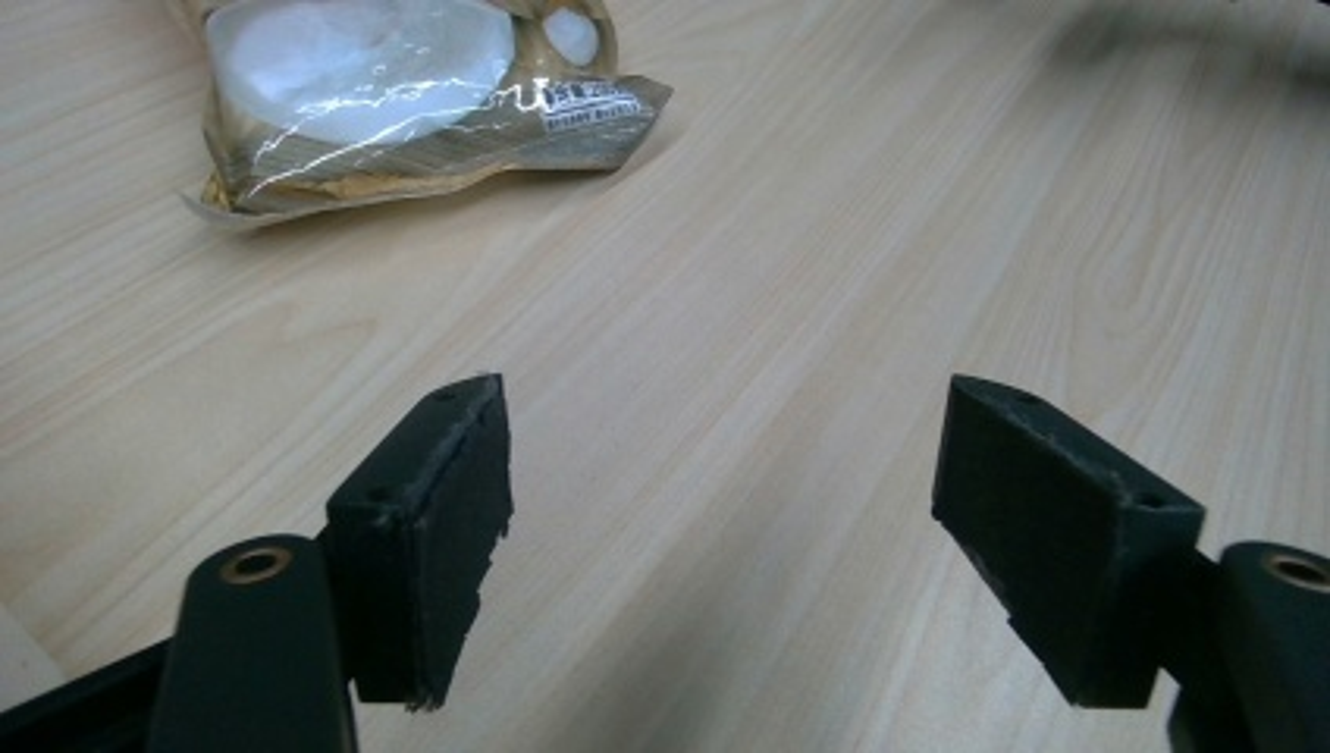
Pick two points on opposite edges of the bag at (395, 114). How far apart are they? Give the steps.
Actual span ≈ 13.4 cm
Endpoints: (205, 114), (660, 114)
Apparent span = 660 - 205 = 455 px
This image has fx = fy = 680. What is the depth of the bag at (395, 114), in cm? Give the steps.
Distance = focal length · actual span / apparent span = 680 · 13.4 / 455 = 20.0 cm
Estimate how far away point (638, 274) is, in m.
0.200
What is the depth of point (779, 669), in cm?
14.2
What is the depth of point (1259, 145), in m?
0.273
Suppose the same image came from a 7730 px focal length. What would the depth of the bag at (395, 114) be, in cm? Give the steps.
Distance = focal length · actual span / apparent span = 7730 · 13.4 / 455 = 227.7 cm
